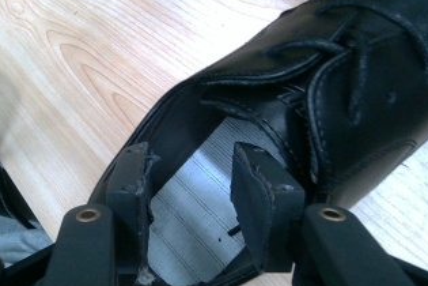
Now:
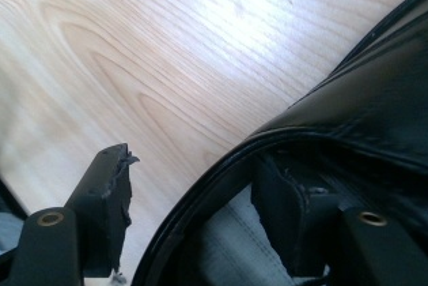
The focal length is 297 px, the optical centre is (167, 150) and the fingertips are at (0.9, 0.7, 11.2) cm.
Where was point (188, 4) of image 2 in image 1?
[152, 28]
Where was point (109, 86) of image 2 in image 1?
[92, 89]
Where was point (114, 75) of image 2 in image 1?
[96, 80]
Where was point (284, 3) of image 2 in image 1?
[218, 26]
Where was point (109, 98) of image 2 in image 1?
[91, 98]
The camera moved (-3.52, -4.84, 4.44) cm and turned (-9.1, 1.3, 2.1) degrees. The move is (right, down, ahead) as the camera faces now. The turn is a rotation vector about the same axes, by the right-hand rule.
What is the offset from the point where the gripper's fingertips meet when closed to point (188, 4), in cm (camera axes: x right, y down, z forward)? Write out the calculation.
Same point in image 1: (152, 28)
Lens distortion: small
With the camera's turn undone = (152, 28) rotated by (9.1, -1.3, -2.1) degrees = (138, -31)
Parallax in x = 138 - 188 = -50 px
Pixels from centre = 138 - 167 = -29 px
Depth = (focal length · move right - pixels from centre · move ahead) / parallax = (297 · (-3.52) - (-29) · 4.44) / (-50) = (-1045.44 - (-128.76)) / (-50) = -916.68 / (-50) = 18.3 cm
Right of the camera = (x - centre x) · depth / focal length = (188 - 167) · 18.3 / 297 = 1.3 cm
Down from the camera = (y - centre y) · depth / focal length = (4 - 150) · 18.3 / 297 = -9.0 cm
From the fingertips = (right, down, depth) - fingertips = (1.3, -9.0, 18.3) - (0.9, 0.7, 11.2) = (0.4, -9.7, 7.1) cm
Would the fingertips close on that exact spot? no
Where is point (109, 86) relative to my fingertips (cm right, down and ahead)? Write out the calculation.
Same point in image 1: (92, 89)
Lens distortion: small
With the camera's turn undone = (92, 89) rotated by (9.1, -1.3, -2.1) degrees = (78, 40)
Parallax in y = 40 - 86 = -46 px
Pixels from centre = 40 - 150 = -110 px
Depth = (focal length · move down - pixels from centre · move ahead) / parallax = (297 · (-4.84) - (-110) · 4.44) / (-46) = (-1437.48 - (-488.4)) / (-46) = -949.08 / (-46) = 20.6 cm
Right of the camera = (x - centre x) · depth / focal length = (109 - 167) · 20.6 / 297 = -4.0 cm
Down from the camera = (y - centre y) · depth / focal length = (86 - 150) · 20.6 / 297 = -4.4 cm
From the fingertips = (right, down, depth) - fingertips = (-4.0, -4.4, 20.6) - (0.9, 0.7, 11.2) = (-4.9, -5.1, 9.4) cm
Would the fingertips close on that exact spot? no
